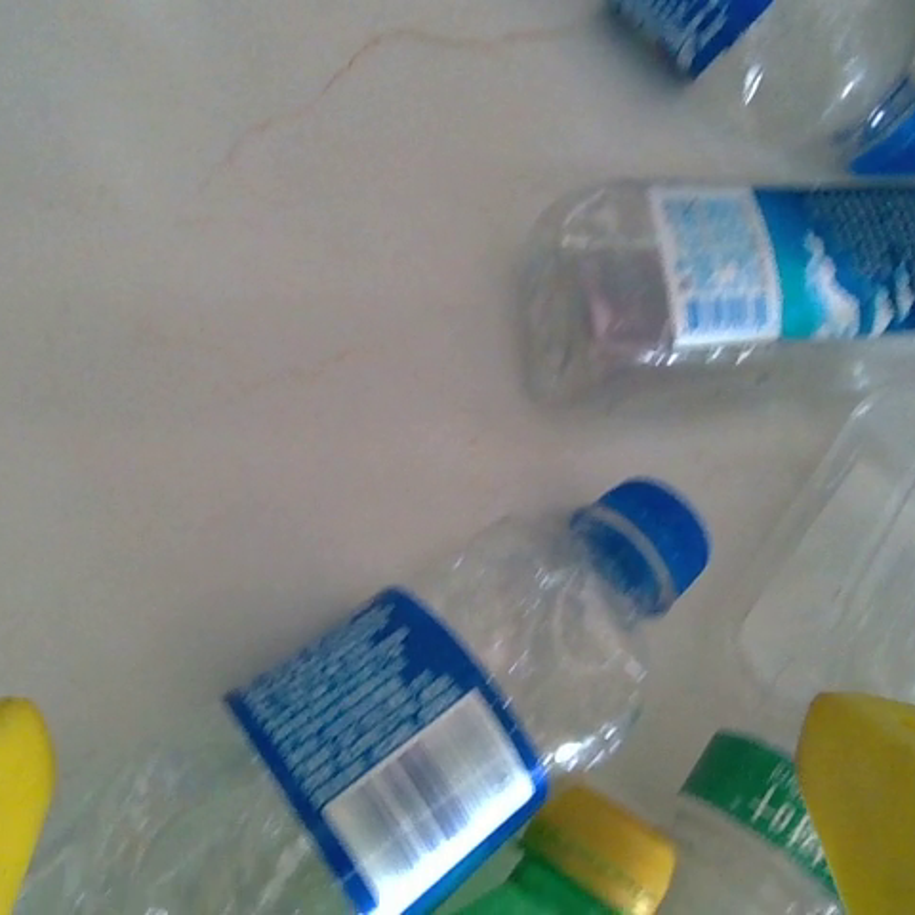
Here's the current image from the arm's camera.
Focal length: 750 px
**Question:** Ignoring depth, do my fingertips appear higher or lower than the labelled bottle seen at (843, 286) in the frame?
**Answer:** In the frame, the fingertips appear lower than the labelled bottle seen at (843, 286).

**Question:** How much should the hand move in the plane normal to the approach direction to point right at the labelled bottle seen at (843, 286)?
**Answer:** It's 10.3 cm right and 3.1 cm up.

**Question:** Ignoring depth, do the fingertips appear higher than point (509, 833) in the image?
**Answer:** Yes.

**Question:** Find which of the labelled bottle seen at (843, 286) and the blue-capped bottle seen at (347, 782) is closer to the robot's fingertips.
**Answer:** Looks like the blue-capped bottle.

